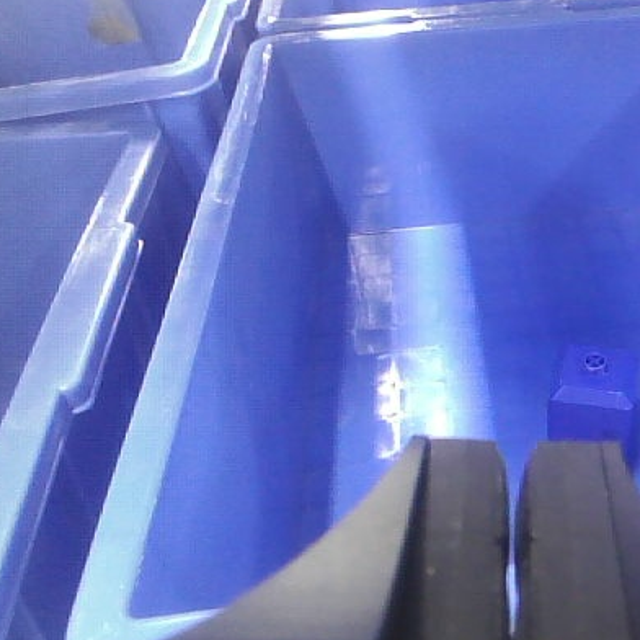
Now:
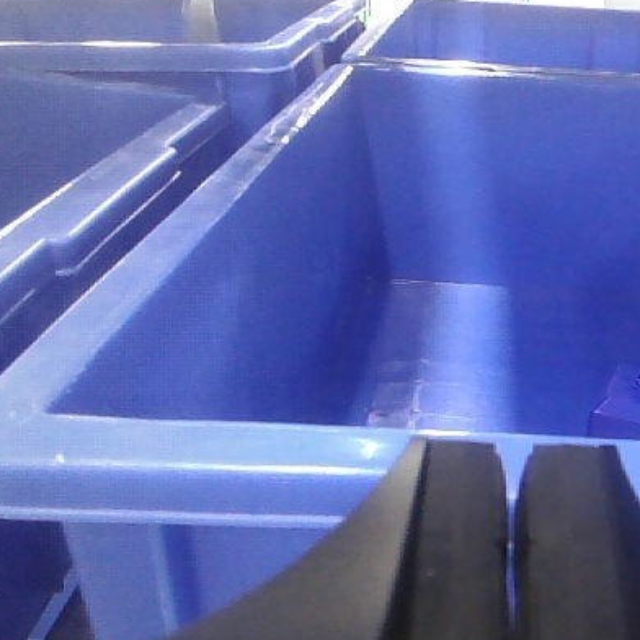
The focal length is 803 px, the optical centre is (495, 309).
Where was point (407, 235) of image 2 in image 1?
[356, 192]
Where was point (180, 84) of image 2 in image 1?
[109, 115]
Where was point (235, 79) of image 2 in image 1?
[164, 103]
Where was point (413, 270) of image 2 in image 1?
[368, 223]
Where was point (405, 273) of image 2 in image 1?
[361, 228]
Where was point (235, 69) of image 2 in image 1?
[161, 95]
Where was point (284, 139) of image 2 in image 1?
[233, 194]
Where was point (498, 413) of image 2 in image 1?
[470, 374]
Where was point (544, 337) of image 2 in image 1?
[501, 278]
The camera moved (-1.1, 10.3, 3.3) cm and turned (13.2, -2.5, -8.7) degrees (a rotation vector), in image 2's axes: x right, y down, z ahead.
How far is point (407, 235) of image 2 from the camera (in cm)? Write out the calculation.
Same point in image 1: (356, 192)
Lens distortion: small
With the camera's turn undone = (356, 192) rotated by (-13.2, 2.5, 8.7) degrees = (398, 361)
Shift in y = 361 − 235 = 126 px
Pixels from centre = 361 − 309 = 52 px
Depth = (focal length × move down − pixels from centre × move ahead) / shift = (803 × 10.3 − 52 × 3.3) / 126 = (8270.9 − 171.6) / 126 = 8099.3 / 126 = 64.3 cm
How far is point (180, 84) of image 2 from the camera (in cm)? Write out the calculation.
Same point in image 1: (109, 115)
Lens distortion: small
With the camera's turn undone = (109, 115) rotated by (-13.2, 2.5, 8.7) degrees = (182, 255)
Shift in y = 255 − 84 = 171 px
Pixels from centre = 255 − 309 = -54 px
Depth = (focal length × move down − pixels from centre × move ahead) / shift = (803 × 10.3 − (-54) × 3.3) / 171 = (8270.9 − (-178.2)) / 171 = 8449.1 / 171 = 49.4 cm
